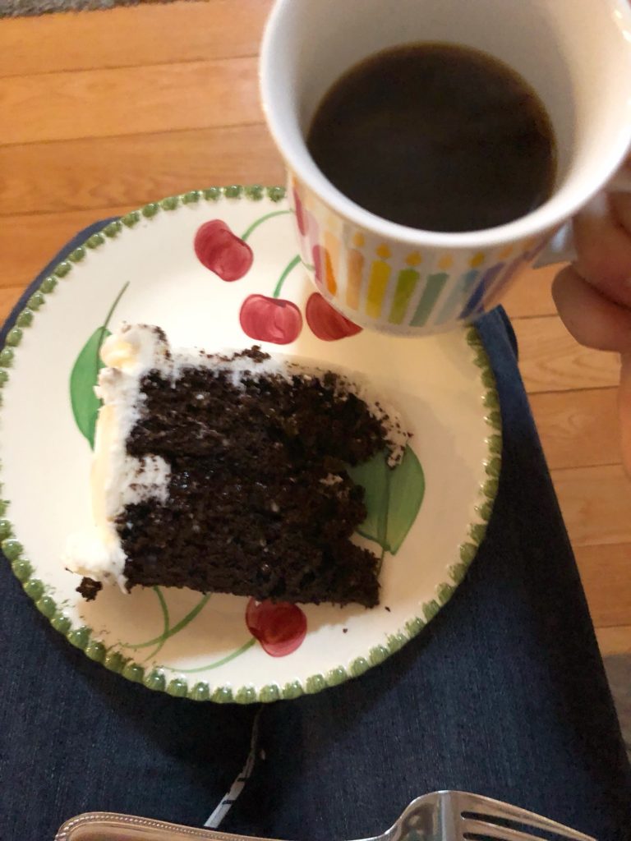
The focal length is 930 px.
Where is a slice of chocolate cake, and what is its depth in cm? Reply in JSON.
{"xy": [231, 475], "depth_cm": 35.1}
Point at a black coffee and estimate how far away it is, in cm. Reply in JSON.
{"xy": [436, 138], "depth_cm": 28.5}
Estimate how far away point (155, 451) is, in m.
0.348
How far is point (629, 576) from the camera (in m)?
0.497
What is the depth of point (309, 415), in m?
0.354
